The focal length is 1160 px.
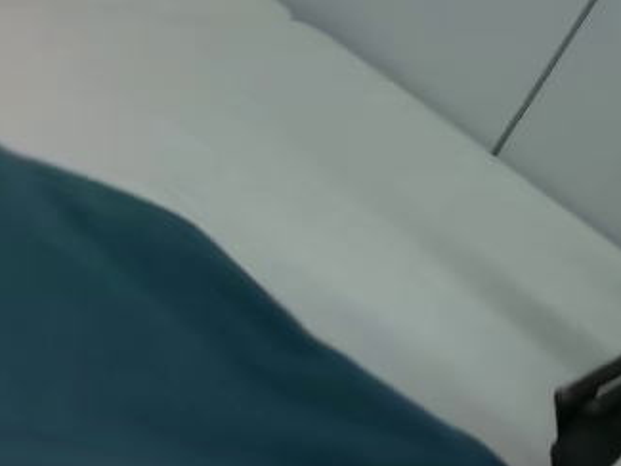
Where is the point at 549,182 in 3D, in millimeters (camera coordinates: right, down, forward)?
(179, -38, 864)

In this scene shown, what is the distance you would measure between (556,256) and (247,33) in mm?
261

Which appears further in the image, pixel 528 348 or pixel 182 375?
pixel 528 348

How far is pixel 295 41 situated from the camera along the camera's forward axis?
0.852 metres

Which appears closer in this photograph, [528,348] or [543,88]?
[528,348]

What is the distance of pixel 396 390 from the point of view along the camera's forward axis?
475mm

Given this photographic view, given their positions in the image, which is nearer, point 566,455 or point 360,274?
point 566,455

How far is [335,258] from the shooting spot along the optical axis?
0.556 m

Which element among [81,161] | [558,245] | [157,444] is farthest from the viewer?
[558,245]

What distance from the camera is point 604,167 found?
845 mm

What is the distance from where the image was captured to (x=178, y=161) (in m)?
0.556

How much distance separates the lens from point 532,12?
851mm

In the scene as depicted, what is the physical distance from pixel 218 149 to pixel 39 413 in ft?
0.888

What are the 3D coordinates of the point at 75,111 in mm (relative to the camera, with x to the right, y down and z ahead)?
(-108, -56, 543)

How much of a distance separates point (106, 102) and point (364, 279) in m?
0.152

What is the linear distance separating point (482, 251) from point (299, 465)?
1.038 feet

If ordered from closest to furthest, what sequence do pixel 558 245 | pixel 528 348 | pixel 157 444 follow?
1. pixel 157 444
2. pixel 528 348
3. pixel 558 245

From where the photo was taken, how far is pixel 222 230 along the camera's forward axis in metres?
0.518

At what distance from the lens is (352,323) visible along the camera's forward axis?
508mm

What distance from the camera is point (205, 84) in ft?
2.191

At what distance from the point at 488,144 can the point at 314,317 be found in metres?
0.423

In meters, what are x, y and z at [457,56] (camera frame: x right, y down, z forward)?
(0.113, -0.136, 0.883)

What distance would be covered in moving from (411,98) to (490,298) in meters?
0.308
